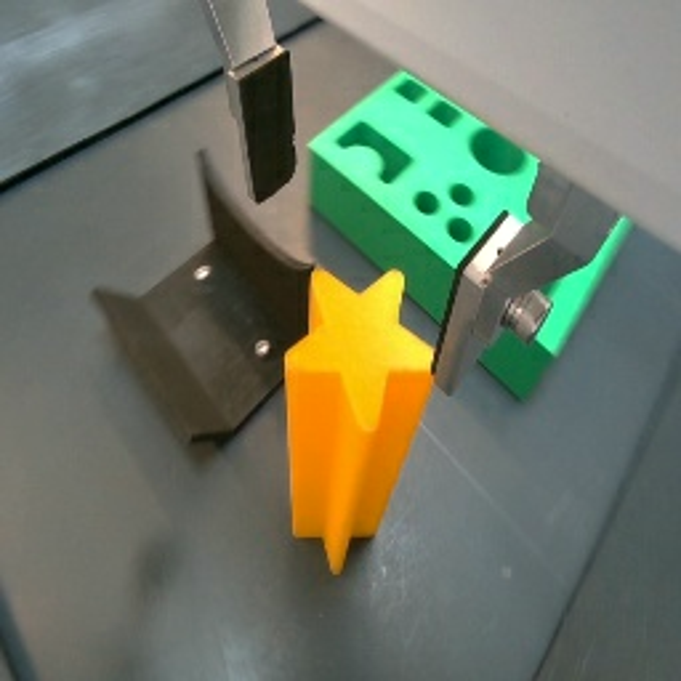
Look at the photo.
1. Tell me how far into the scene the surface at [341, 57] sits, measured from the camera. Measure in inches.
20 in
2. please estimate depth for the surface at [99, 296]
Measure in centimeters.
29 cm
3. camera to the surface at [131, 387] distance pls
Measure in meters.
0.30 m
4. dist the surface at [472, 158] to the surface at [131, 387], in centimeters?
31 cm
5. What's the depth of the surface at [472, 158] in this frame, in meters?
0.36 m
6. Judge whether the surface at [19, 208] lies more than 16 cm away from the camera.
Yes
